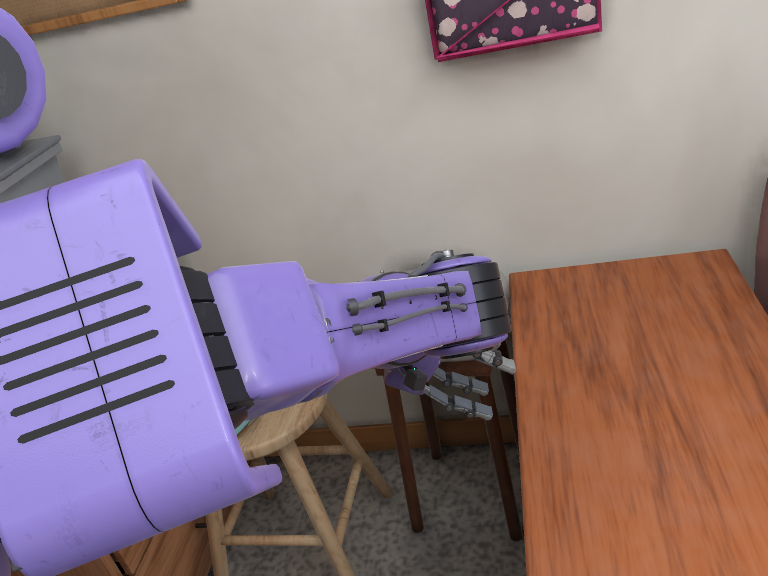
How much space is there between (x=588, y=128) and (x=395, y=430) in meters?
0.694

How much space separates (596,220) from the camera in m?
1.369

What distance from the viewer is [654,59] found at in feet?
3.919

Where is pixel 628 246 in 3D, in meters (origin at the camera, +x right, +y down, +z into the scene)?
(0.496, -0.084, 1.391)

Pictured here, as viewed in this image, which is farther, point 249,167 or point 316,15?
point 249,167

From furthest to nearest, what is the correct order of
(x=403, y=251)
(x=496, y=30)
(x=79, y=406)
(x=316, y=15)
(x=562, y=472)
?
(x=403, y=251)
(x=316, y=15)
(x=496, y=30)
(x=562, y=472)
(x=79, y=406)

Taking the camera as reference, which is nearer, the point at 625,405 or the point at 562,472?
the point at 562,472

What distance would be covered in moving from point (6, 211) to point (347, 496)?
1213 mm

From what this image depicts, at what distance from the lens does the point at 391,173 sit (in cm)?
136.8

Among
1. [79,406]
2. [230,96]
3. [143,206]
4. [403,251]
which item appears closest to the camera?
[79,406]

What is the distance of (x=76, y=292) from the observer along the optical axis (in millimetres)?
321

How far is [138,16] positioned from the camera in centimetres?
126.3

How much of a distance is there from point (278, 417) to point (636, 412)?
62.4 centimetres

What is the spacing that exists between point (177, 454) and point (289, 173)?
1136 millimetres

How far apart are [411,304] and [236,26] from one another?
2.933ft

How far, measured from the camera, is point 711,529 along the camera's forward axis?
2.666ft

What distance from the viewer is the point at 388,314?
533mm

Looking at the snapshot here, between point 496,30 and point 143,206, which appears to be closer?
point 143,206

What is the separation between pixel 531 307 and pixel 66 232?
1041 mm

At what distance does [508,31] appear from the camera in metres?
1.126

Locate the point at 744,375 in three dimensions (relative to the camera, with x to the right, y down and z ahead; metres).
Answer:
(0.534, 0.130, 1.015)

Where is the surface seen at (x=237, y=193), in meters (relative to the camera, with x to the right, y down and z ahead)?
(-0.307, -0.198, 1.434)

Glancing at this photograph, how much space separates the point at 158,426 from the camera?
0.309m
